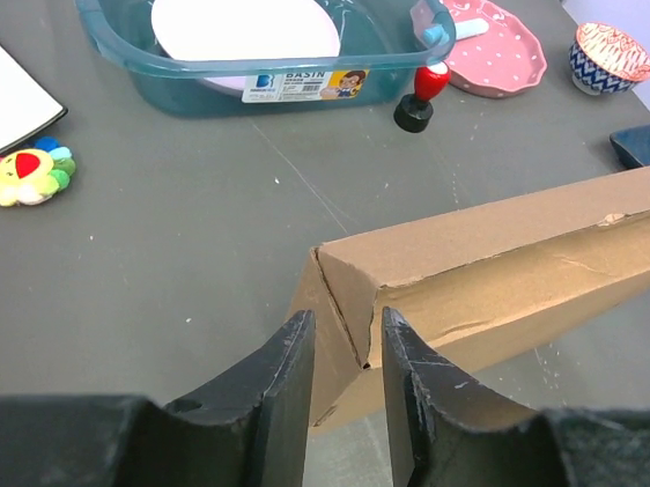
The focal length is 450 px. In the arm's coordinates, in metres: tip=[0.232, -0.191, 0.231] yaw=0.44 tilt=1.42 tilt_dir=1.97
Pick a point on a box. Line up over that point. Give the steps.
Box: pixel (490, 279)
Where the gripper would land: (273, 437)
Offset right in the image ≈ 0.078 m
Offset up in the image ≈ 0.043 m
Image right, in the arm's axes = (cos(yaw), sin(yaw)) = (cos(0.44), sin(0.44)) = (0.905, 0.426)
Image up, in the arm's axes = (-sin(yaw), cos(yaw)) = (-0.426, 0.905)
Move = offset right × image right + offset up × image up = 0.078 × (0.905, 0.426) + 0.043 × (-0.426, 0.905) = (0.052, 0.072) m
Goal = tip + move = (0.232, -0.191) + (0.052, 0.072) = (0.284, -0.119) m
Distance to move = √(0.052² + 0.072²) = 0.089 m
Already lined up (within 0.02 m)? 0.089 ≥ 0.02, so no
